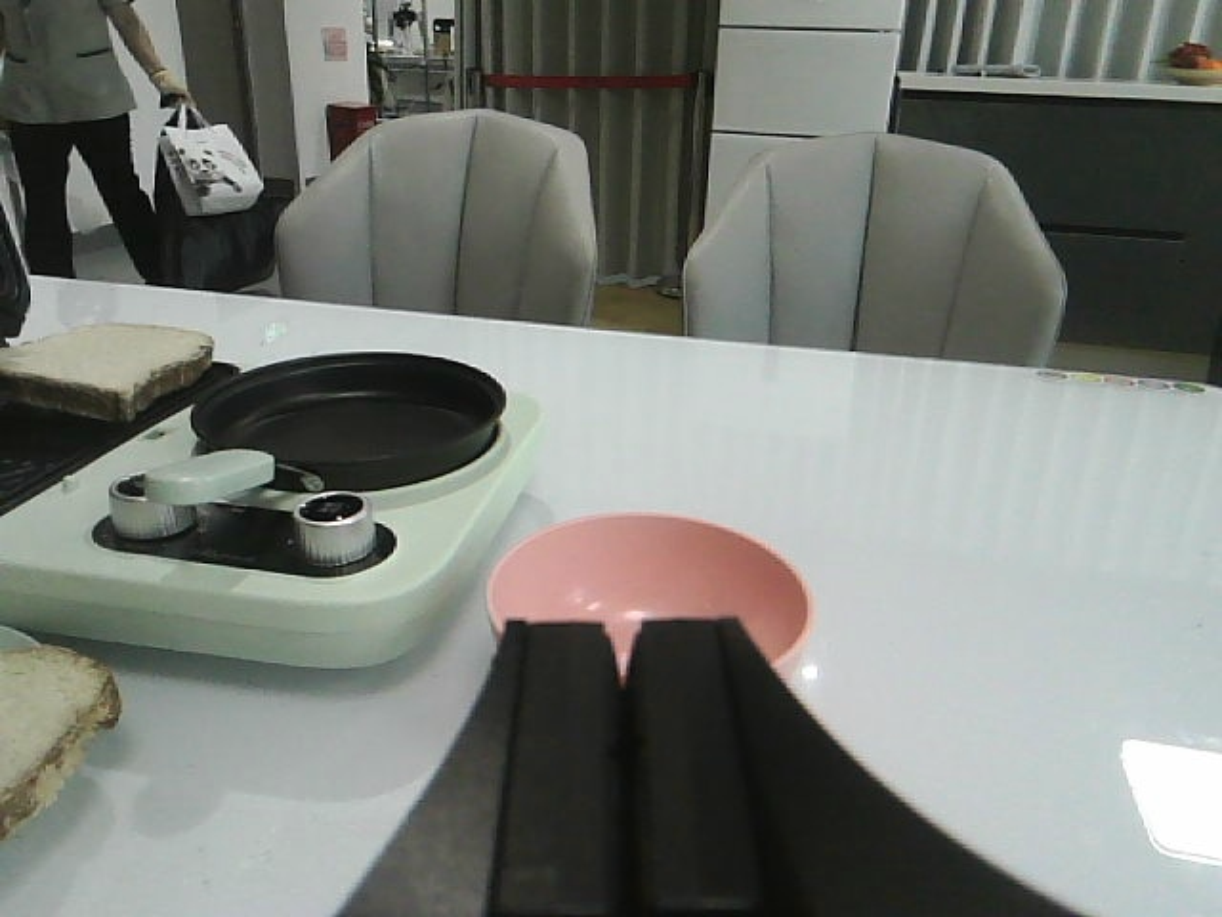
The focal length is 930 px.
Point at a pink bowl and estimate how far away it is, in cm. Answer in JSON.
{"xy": [621, 572], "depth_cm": 43.5}
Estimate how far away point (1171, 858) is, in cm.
33.4
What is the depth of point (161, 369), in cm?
56.2
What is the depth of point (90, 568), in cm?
38.6
